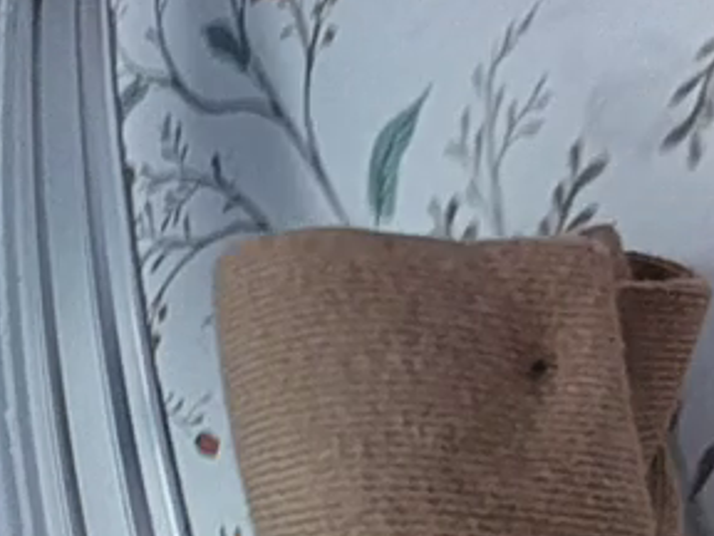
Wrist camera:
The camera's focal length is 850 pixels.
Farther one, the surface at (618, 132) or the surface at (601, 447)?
the surface at (618, 132)

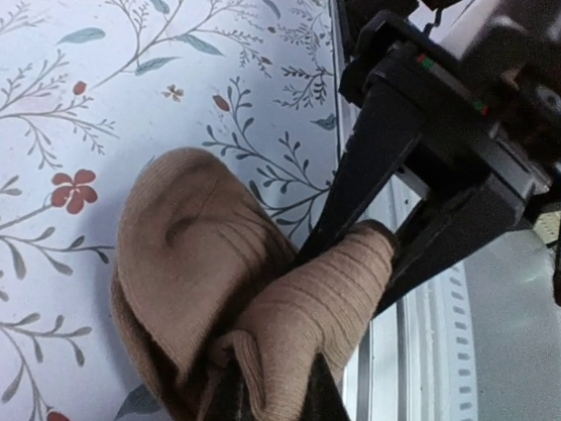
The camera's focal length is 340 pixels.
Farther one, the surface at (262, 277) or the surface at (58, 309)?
the surface at (262, 277)

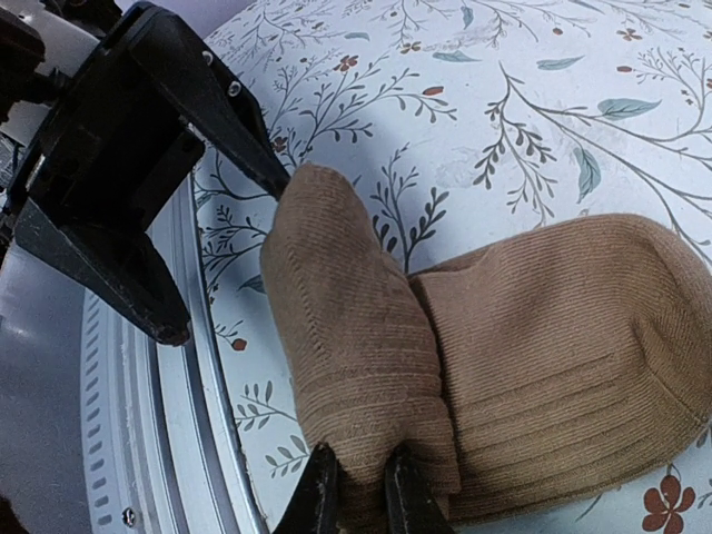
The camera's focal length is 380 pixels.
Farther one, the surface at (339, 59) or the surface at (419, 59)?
the surface at (339, 59)

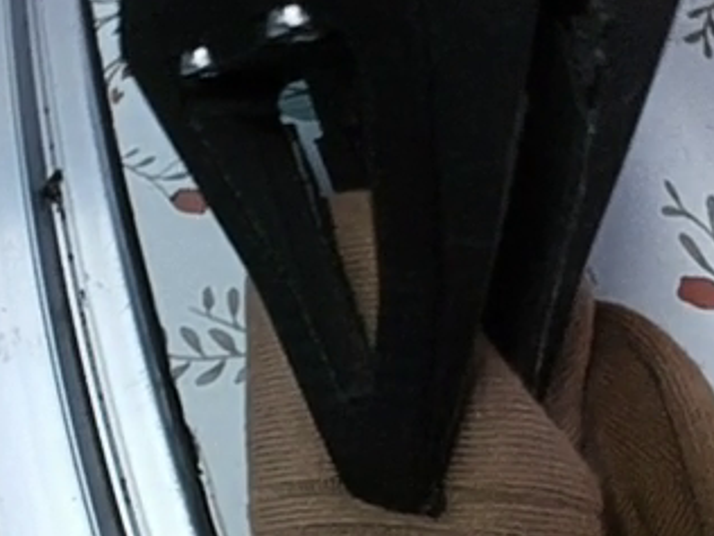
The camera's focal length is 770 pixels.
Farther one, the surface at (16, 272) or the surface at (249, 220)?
the surface at (16, 272)

